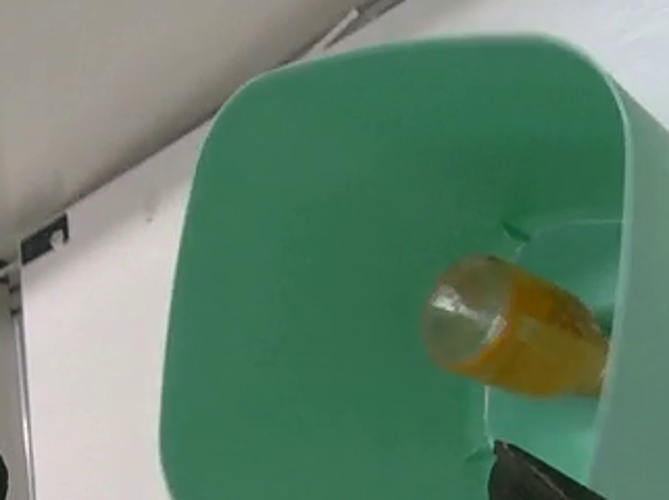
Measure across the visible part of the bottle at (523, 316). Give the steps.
Physical size ≈ 5.7 cm
Edge pixels: (499, 386), (537, 278)
Size in pixels = sqrt((537 - 499)^2 + (386 - 278)^2) = 114 px
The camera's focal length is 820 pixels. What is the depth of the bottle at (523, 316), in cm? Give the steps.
Distance = focal length * physical size / size in pixels = 820 * 5.7 / 114 = 41.0 cm
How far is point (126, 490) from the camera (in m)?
0.836
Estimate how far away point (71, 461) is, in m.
0.913
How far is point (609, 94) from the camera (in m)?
0.273
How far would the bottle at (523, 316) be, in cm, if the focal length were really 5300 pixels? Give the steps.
Distance = focal length * physical size / size in pixels = 5300 * 5.7 / 114 = 265.0 cm
